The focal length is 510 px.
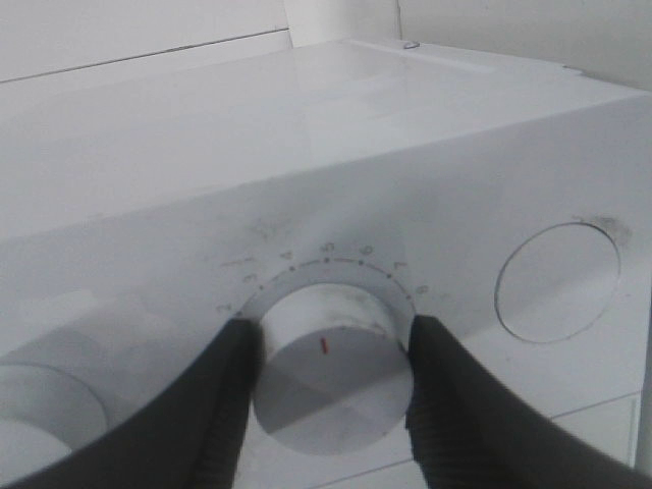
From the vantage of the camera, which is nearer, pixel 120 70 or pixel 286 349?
pixel 286 349

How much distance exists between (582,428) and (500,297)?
0.060 meters

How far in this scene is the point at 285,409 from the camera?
0.370 ft

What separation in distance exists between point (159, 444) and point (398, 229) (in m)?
0.071

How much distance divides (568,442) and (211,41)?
0.935 m

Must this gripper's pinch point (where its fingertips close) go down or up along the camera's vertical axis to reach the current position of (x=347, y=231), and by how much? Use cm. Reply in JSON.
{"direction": "up", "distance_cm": 3.0}

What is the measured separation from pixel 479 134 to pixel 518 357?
0.214ft

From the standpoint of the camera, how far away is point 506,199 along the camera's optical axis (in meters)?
0.122

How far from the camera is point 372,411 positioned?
0.380 ft

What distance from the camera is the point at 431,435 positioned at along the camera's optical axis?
0.097 m

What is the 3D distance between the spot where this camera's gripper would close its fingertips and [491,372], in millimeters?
51

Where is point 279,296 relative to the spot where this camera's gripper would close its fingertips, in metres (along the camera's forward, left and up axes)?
(0.000, 0.011, 0.014)

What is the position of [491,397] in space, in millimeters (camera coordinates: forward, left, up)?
(85, -27, -29)

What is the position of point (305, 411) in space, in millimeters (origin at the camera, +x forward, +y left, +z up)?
(114, 5, -41)

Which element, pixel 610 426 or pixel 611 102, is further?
pixel 610 426

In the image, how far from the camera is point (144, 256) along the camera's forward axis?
0.111m

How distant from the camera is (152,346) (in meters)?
0.119

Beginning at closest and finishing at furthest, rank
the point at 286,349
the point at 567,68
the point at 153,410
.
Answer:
the point at 153,410
the point at 286,349
the point at 567,68

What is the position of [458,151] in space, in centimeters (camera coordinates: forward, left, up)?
(11.6, -3.0, 1.7)

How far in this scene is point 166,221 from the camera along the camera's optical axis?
0.359 feet

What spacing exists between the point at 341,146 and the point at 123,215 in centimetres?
5.1

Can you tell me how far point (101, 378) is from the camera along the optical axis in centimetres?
12.0

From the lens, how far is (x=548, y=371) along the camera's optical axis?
0.145 m

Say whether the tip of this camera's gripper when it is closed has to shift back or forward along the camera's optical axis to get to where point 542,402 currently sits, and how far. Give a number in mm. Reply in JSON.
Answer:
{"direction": "forward", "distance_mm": 29}

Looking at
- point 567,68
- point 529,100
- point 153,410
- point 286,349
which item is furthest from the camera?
point 567,68

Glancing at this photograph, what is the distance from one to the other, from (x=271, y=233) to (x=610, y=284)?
92 mm

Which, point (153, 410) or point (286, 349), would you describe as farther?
point (286, 349)
